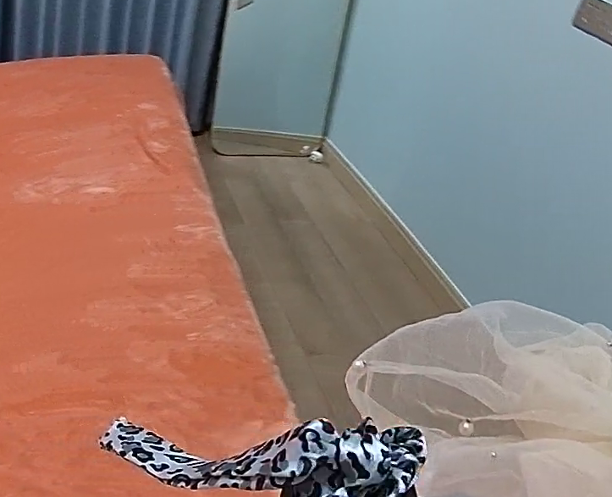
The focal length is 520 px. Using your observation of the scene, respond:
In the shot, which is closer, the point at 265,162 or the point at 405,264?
the point at 405,264

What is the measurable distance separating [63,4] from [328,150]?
4.042 ft

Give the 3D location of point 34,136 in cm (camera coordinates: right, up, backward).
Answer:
(-49.5, 22.7, -85.8)

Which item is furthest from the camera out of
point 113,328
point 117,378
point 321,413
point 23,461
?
point 321,413

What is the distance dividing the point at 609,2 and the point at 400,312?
998mm

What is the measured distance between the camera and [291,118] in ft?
7.211

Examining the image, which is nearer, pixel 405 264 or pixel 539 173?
pixel 539 173

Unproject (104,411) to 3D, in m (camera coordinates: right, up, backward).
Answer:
(-0.180, -0.135, -0.419)

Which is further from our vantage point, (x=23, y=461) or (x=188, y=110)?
(x=188, y=110)

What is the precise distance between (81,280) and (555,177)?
40.66 inches

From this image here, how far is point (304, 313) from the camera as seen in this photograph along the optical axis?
1.353m

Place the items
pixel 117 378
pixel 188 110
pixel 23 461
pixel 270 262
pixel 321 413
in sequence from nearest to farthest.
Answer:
pixel 23 461 < pixel 117 378 < pixel 321 413 < pixel 270 262 < pixel 188 110

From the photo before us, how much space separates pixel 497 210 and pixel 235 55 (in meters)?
1.217

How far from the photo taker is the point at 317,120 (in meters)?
2.238

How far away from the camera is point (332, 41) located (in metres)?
2.071

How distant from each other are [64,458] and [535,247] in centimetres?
113.1

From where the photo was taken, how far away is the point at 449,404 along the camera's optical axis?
0.165m

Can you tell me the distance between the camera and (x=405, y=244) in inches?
66.17

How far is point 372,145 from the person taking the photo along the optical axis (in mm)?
1894

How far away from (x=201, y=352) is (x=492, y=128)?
1.105 m

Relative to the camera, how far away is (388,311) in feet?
4.712

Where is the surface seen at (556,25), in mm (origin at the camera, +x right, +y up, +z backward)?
(582, 575, -1091)

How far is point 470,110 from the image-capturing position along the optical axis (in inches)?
55.27
